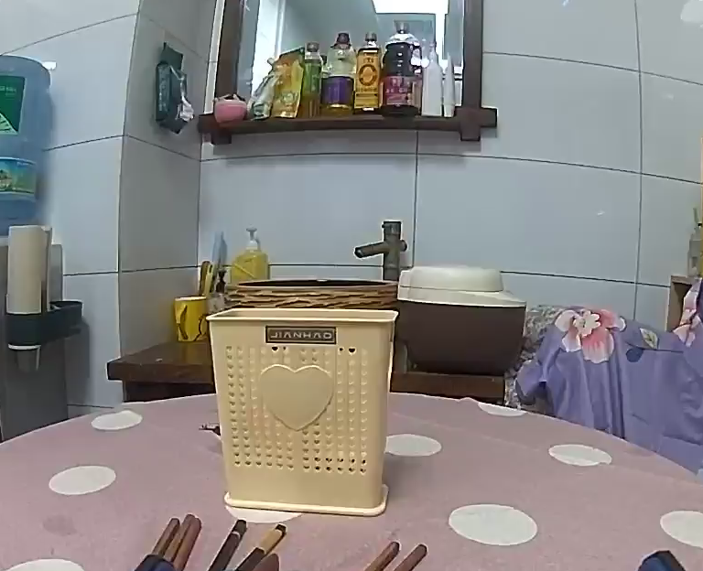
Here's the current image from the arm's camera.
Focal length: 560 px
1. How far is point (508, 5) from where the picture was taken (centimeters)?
I'd say 137.7 cm.
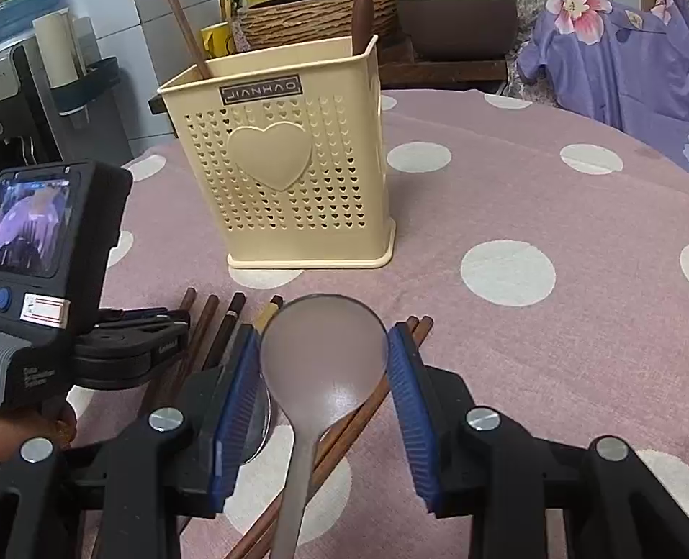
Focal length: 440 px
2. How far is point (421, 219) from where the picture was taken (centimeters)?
I'd say 36.3 cm.
